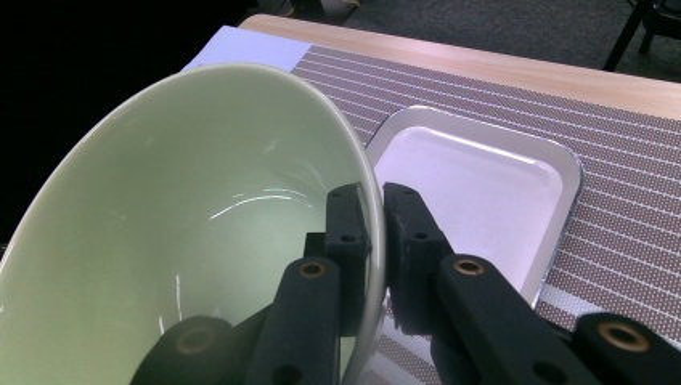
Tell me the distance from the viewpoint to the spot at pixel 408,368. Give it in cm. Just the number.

21.7

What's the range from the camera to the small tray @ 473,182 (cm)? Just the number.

26.6

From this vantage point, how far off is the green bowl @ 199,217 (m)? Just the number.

0.189

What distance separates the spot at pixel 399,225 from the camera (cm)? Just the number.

8.5

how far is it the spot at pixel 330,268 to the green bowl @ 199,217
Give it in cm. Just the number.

13.9

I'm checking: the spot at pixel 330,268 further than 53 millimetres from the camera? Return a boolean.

true

